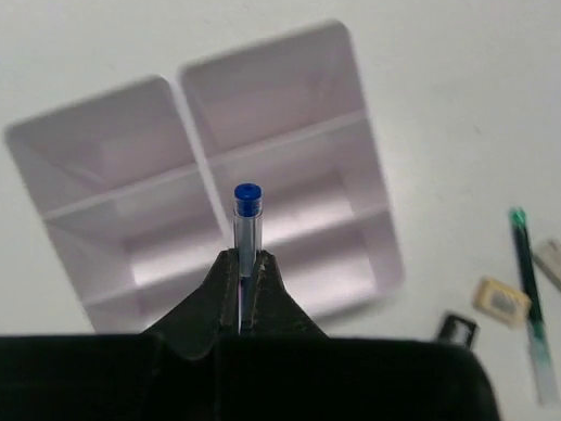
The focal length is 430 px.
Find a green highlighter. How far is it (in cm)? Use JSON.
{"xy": [545, 377], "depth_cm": 30.9}
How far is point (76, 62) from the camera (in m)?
0.376
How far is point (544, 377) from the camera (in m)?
0.309
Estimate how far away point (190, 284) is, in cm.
33.2
